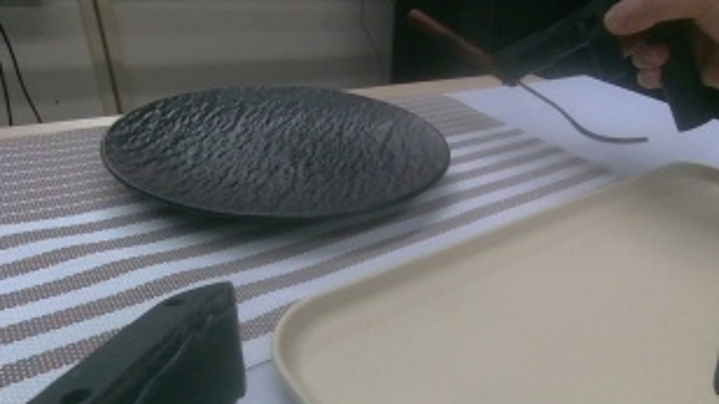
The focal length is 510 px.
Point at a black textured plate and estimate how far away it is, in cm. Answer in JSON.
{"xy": [257, 152], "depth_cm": 33.7}
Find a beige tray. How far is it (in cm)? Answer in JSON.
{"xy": [498, 372], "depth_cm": 20.5}
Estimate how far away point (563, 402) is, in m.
0.196
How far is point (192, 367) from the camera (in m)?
0.074
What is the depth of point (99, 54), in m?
1.236
